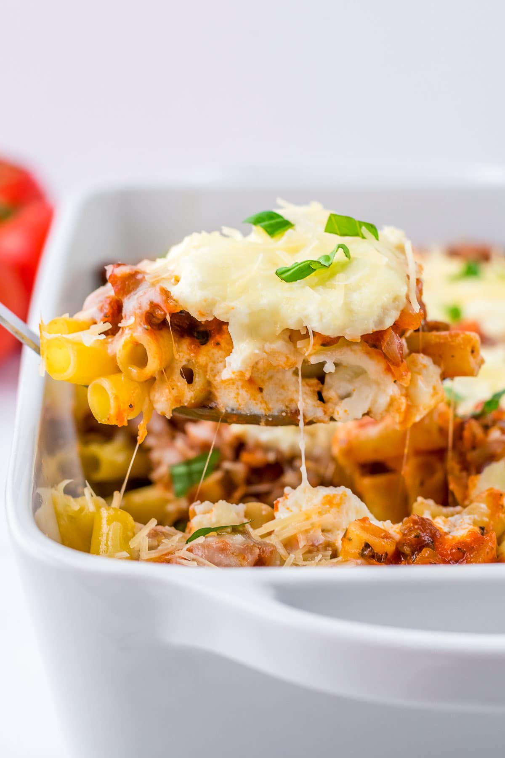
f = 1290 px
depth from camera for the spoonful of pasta ~29.5 cm
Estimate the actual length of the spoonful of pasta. ~10.8 cm
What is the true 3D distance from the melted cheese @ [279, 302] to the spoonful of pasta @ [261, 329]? ~0.8 cm
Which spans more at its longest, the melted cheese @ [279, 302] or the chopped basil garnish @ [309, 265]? The melted cheese
